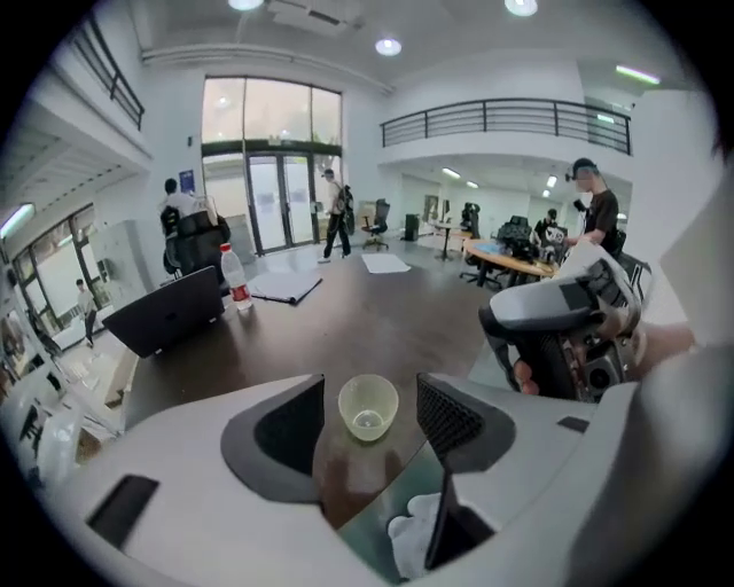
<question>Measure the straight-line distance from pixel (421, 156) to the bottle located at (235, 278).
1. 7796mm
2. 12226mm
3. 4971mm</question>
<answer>3</answer>
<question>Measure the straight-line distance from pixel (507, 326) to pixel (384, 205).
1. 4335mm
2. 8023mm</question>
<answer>1</answer>
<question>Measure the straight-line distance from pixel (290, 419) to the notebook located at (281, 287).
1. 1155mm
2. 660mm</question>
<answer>2</answer>
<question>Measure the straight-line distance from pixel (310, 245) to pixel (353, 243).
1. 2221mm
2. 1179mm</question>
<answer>2</answer>
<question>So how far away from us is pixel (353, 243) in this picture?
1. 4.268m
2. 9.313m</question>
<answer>1</answer>
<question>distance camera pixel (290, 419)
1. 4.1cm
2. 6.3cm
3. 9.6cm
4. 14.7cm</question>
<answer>2</answer>
